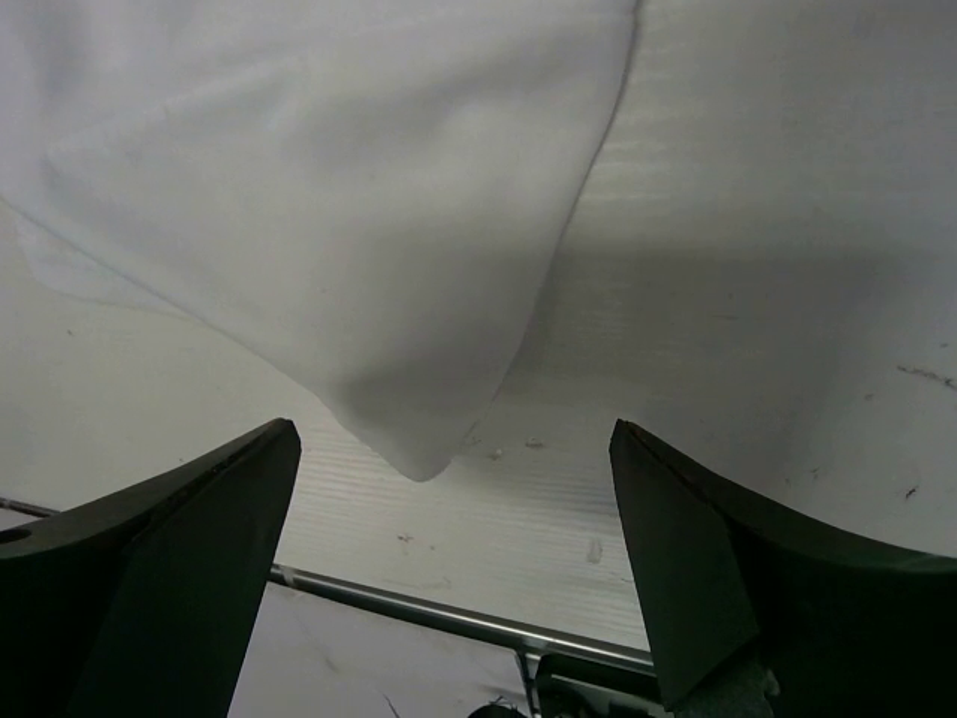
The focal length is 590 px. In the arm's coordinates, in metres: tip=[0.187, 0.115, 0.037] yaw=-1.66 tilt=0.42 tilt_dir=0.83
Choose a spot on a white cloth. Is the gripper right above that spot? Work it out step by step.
White cloth: at (337, 180)
Where the gripper would land: (489, 371)
Offset right in the picture ≈ -0.041 m
Offset up in the picture ≈ 0.052 m
Picture right, in the arm's axes = (cos(yaw), sin(yaw)) = (cos(-1.66), sin(-1.66)) = (-0.089, -0.996)
Picture up, in the arm's axes = (-sin(yaw), cos(yaw)) = (0.996, -0.089)
Move = offset right * picture right + offset up * picture up = -0.041 * (-0.089, -0.996) + 0.052 * (0.996, -0.089) = (0.055, 0.036) m
New position = tip + move = (0.187, 0.115) + (0.055, 0.036) = (0.242, 0.151) m
Distance to move = sqrt(0.055^2 + 0.036^2) = 0.066 m
Lined up (within 0.02 m)? 0.066 >= 0.02, so no
